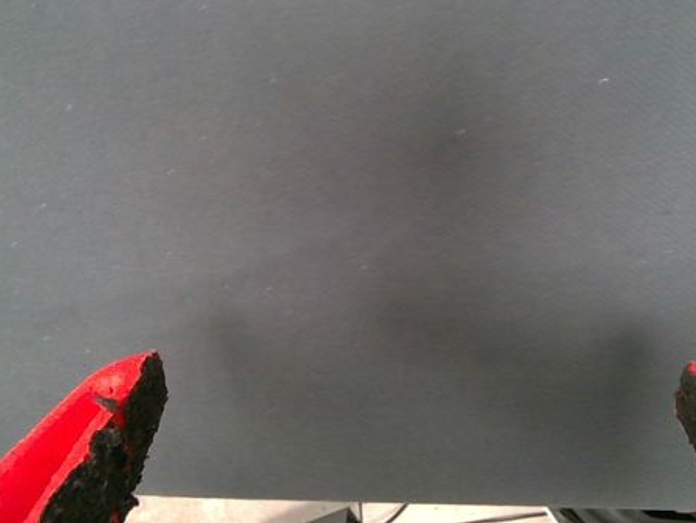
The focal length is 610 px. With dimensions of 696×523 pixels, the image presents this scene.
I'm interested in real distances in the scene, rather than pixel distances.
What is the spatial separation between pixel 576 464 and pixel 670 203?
0.231ft

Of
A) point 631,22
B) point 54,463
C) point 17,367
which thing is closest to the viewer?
point 54,463

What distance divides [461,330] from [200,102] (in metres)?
0.080

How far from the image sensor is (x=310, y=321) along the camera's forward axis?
0.488ft

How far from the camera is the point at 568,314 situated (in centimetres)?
13.9

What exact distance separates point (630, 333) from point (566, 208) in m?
0.034

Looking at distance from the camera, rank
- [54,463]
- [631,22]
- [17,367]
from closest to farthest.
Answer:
[54,463] < [631,22] < [17,367]

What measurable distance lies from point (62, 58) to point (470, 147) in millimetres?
92

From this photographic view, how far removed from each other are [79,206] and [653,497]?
16.1 cm

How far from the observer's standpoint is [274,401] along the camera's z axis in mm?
159

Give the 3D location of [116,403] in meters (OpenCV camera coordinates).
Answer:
(-0.030, 0.018, 0.080)

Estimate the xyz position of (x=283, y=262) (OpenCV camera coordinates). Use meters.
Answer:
(-0.015, 0.000, 0.144)

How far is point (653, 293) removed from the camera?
13.4cm

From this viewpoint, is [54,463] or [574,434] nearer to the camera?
[54,463]

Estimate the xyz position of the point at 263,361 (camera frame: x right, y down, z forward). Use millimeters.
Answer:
(-21, 25, 155)

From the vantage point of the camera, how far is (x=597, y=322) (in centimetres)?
13.9

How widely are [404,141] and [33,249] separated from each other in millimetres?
96

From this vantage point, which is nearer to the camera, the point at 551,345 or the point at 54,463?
the point at 54,463

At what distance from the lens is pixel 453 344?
5.74 inches

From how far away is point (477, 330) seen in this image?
144mm

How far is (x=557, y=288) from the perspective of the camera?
0.450ft

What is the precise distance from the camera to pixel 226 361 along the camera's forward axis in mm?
156
